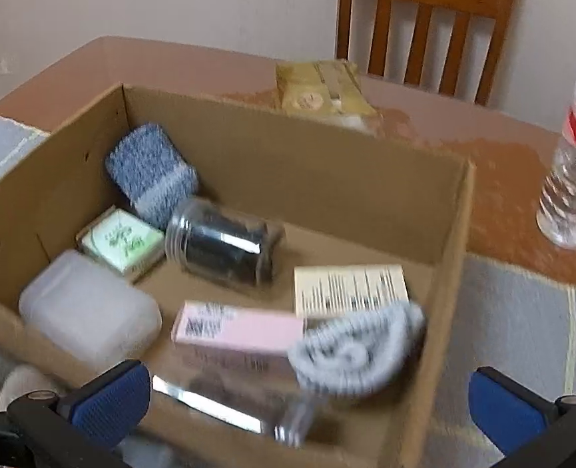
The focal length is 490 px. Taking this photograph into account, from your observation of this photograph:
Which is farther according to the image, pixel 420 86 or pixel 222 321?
pixel 420 86

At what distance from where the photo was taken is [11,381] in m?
0.232

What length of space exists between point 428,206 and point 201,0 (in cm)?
109.7

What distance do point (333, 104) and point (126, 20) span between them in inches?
45.31

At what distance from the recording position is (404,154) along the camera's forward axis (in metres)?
0.323

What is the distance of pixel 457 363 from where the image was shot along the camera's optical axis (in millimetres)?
317

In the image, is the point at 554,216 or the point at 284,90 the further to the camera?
the point at 284,90

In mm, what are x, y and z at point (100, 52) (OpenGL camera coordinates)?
(-289, 279, -689)

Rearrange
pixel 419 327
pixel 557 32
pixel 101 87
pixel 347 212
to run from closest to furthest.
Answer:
pixel 419 327 → pixel 347 212 → pixel 101 87 → pixel 557 32

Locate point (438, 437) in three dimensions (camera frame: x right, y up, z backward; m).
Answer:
(0.093, -0.126, -0.279)

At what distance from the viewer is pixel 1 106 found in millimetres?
585

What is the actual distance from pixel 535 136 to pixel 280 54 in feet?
2.704

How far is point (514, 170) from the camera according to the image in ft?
1.590

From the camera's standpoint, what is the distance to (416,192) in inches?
13.26

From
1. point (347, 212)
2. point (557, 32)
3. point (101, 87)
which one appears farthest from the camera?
point (557, 32)

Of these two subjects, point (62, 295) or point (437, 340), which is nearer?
point (437, 340)

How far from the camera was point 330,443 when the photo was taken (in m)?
0.278

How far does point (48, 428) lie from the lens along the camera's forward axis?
0.074m

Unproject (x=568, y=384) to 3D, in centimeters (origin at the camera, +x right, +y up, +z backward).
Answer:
(19.9, -10.6, -30.0)

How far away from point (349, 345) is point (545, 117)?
39.63 inches

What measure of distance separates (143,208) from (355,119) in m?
0.206

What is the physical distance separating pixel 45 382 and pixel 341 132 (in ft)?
0.803

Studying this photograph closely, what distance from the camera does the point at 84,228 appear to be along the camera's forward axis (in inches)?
15.25
